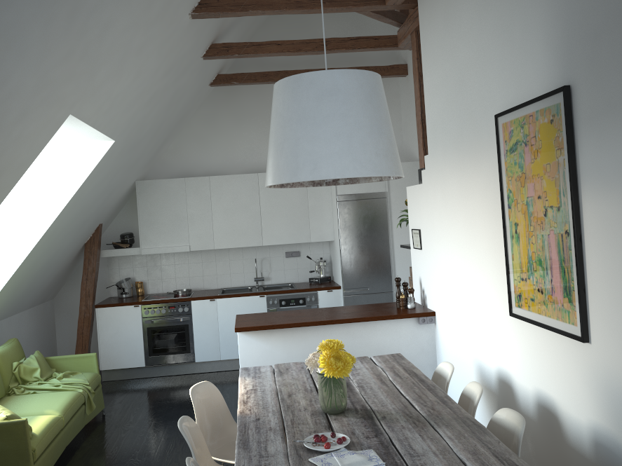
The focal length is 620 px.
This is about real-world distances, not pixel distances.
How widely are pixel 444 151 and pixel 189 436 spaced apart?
2.79 meters

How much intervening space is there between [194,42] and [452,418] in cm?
419

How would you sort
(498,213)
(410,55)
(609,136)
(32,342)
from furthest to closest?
(410,55) > (32,342) > (498,213) > (609,136)

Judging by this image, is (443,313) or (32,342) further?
(32,342)

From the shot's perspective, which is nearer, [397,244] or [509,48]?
[509,48]

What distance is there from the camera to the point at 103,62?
4.04 m

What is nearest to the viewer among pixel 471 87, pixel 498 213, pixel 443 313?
pixel 498 213

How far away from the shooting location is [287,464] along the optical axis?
8.44 ft

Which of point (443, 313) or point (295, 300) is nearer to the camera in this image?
point (443, 313)

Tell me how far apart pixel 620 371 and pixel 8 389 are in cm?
479

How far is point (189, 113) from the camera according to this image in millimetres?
7740

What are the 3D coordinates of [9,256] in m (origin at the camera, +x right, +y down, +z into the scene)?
(-2.69, 0.21, 5.47)

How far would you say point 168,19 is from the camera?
462 centimetres

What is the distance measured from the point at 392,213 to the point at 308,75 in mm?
4843

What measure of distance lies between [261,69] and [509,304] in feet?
17.9

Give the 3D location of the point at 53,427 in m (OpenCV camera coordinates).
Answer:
(-1.85, 1.40, 4.46)

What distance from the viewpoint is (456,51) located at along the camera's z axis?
14.1 feet

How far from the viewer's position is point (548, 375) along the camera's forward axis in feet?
10.9

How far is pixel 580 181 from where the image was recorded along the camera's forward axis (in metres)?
2.85

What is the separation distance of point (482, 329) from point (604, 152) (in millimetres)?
1863

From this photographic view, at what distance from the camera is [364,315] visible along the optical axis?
208 inches

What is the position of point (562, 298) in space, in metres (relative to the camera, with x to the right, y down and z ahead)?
(1.22, 0.32, 3.05)

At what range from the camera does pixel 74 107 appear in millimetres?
4113
